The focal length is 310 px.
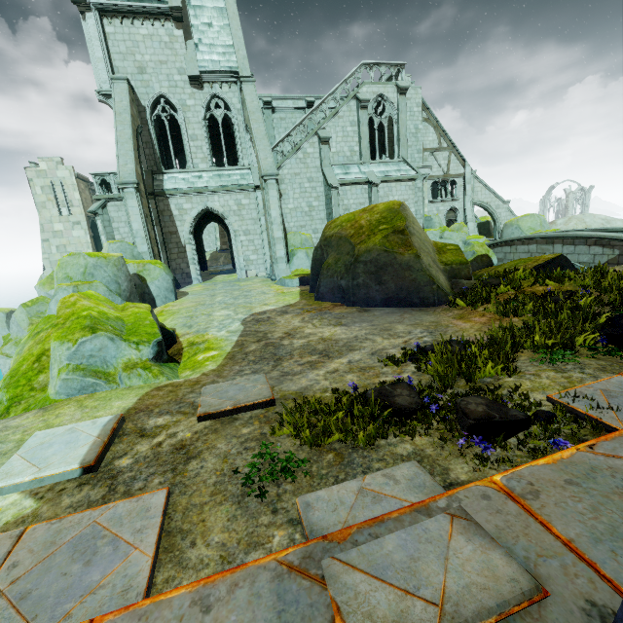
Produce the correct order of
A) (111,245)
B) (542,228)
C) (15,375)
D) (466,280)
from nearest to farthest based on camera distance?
(15,375) < (466,280) < (111,245) < (542,228)

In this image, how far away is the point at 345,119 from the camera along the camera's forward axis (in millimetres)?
22578

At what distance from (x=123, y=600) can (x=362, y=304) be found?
8667 mm

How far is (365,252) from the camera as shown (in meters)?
10.2

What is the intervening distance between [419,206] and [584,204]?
74062mm

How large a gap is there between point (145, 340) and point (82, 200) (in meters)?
42.8

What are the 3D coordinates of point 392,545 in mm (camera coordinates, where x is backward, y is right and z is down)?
(-1982, 517, 1490)

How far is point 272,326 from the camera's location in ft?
28.9

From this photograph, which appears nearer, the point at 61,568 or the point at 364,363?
the point at 61,568

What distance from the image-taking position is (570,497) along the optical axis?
7.16 ft

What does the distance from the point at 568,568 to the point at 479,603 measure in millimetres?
605

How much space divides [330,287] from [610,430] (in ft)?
28.5

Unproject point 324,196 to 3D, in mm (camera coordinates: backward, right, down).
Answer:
(-23312, 983, -8633)

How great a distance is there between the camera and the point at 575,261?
18.1 m

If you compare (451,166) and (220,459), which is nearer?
(220,459)

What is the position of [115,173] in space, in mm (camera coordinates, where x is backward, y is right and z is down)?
(-19219, -12102, -8498)

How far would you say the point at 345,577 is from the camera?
182 centimetres

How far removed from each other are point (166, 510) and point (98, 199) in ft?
72.3

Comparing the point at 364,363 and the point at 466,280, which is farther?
the point at 466,280

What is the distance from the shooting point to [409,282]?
9438 mm

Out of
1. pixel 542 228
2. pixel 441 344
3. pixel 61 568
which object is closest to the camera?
pixel 61 568

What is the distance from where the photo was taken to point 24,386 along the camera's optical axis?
6.58 meters

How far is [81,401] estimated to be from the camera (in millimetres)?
5062
